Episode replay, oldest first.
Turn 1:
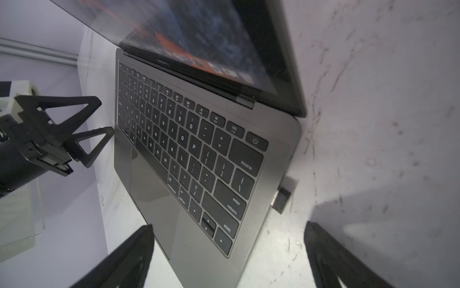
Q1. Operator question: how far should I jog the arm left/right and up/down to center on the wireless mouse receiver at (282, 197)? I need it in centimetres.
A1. Right by 3.6 cm / up by 0.9 cm

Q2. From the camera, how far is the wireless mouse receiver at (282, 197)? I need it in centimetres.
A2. 10.7 cm

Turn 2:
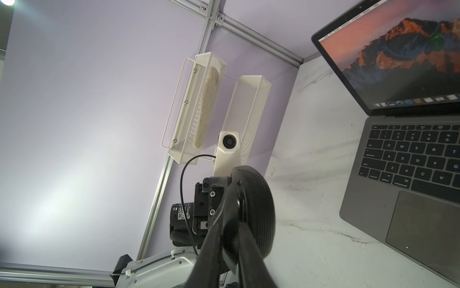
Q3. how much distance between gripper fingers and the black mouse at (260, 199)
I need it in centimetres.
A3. 2.8 cm

